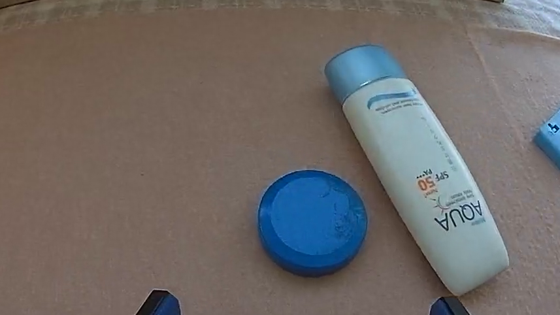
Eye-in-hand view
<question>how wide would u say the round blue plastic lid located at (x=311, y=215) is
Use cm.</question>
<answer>around 4.9 cm</answer>
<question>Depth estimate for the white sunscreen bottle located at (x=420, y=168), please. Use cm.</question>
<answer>around 18.6 cm</answer>
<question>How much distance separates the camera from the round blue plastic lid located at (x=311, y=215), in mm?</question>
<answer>around 181 mm</answer>
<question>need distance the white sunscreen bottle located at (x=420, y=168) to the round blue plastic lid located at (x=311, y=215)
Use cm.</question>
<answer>around 5.6 cm</answer>
